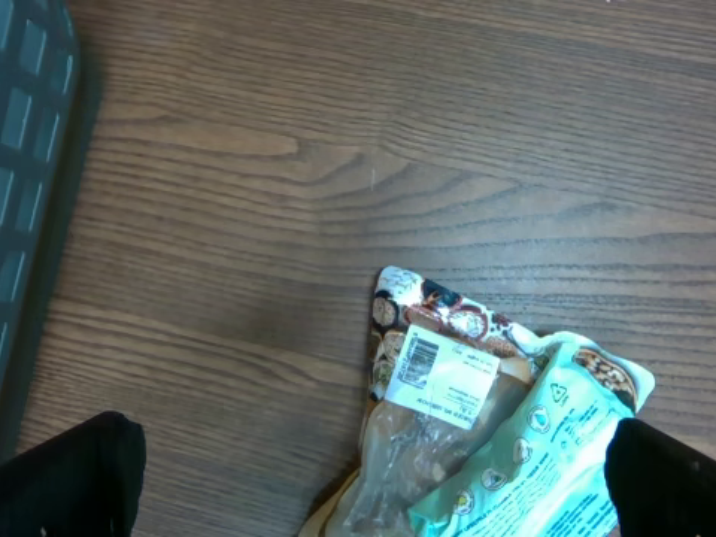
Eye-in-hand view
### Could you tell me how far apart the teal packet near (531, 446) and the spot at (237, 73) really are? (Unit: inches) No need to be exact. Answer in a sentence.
A straight line from the teal packet near (531, 446) to the spot at (237, 73) would be 10in long.

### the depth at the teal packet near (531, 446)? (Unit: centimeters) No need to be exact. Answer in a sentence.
The camera is separated from the teal packet near (531, 446) by 22cm.

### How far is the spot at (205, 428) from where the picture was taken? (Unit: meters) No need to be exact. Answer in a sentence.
The z-distance from the camera to the spot at (205, 428) is 0.28m.

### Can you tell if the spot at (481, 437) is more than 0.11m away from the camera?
Yes.

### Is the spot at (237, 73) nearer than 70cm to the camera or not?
Yes.

